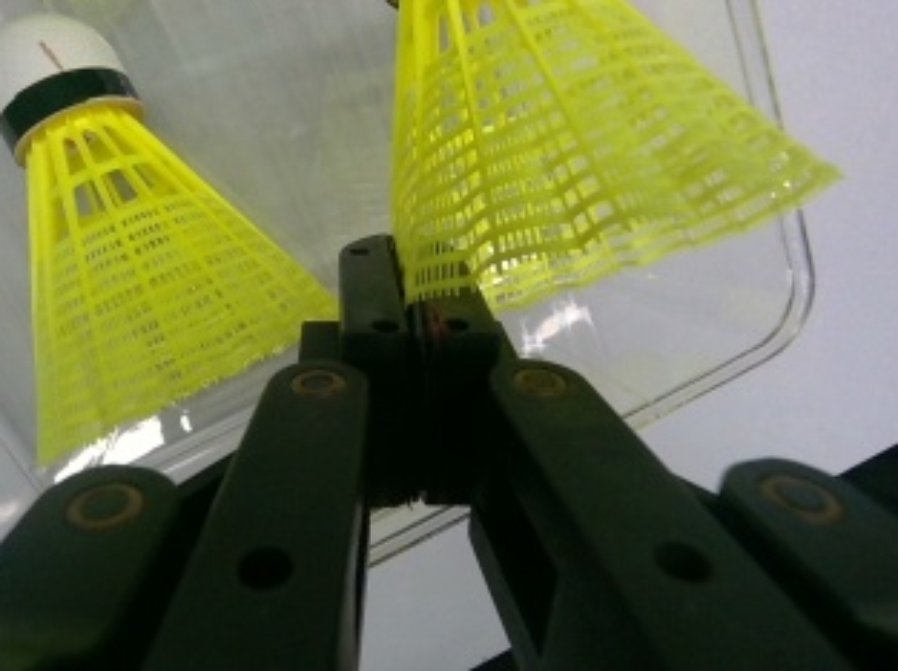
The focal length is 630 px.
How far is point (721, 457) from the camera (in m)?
0.20
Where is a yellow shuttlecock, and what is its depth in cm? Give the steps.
Location: (173, 296)
Opposite edges: (9, 28), (191, 392)
Size in pixels = √((191 - 9)² + (392 - 28)²) = 407 px
Physical size ≈ 7.5 cm
Depth = focal length × physical size / size in pixels = 630 × 7.5 / 407 = 11.6 cm
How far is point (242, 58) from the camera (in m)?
0.14
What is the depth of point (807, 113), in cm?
17.4
